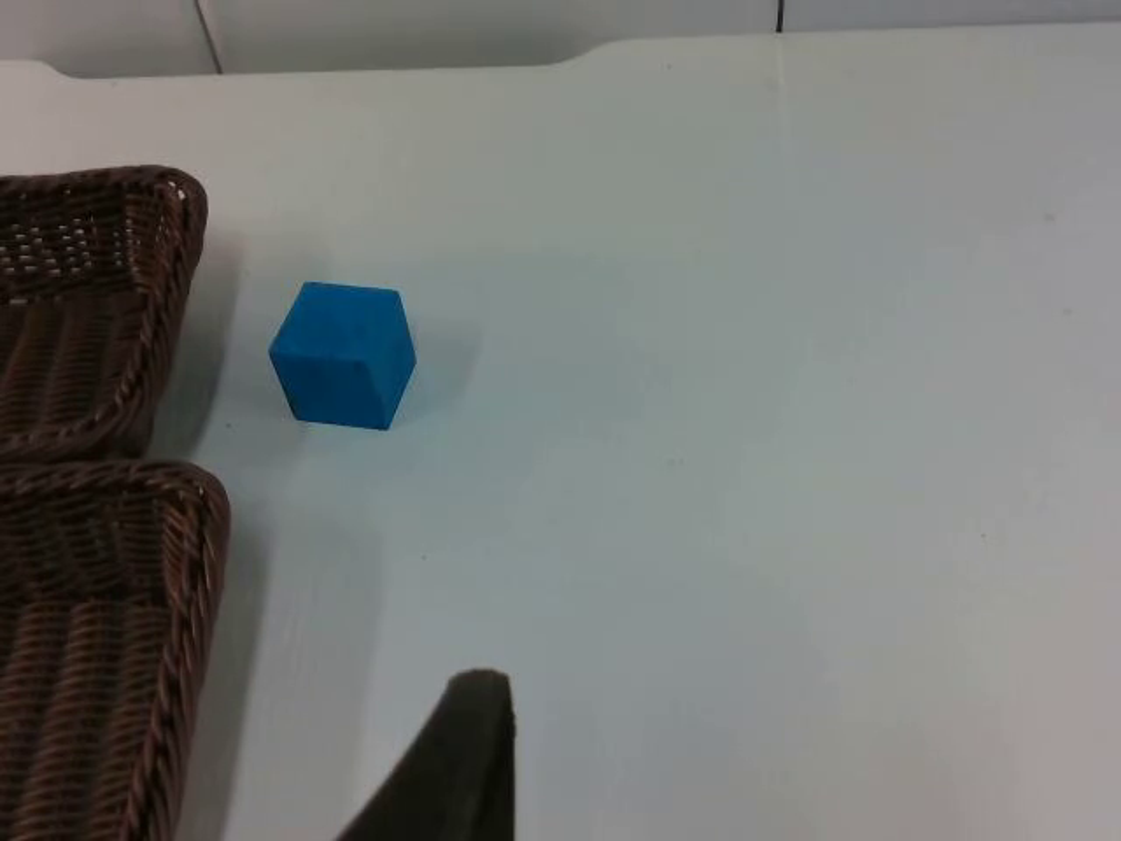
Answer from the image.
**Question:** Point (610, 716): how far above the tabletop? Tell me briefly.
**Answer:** Measured up from the tabletop, point (610, 716) is at 0.0 cm.

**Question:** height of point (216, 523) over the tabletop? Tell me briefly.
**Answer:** Measured up from the tabletop, point (216, 523) is at 6.4 cm.

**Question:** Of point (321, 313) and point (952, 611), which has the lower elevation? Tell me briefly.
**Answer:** Of point (321, 313) and point (952, 611), point (952, 611) is lower.

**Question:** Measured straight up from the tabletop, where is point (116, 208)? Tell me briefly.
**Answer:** Relative to the tabletop, the height of point (116, 208) is 5.6 cm.

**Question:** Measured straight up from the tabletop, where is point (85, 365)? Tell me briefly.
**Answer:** Measured up from the tabletop, point (85, 365) is at 1.6 cm.

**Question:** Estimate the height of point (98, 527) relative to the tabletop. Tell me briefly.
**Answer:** Measured up from the tabletop, point (98, 527) is at 4.4 cm.

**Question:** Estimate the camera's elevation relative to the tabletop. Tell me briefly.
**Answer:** The camera is 38.6 cm above the tabletop.

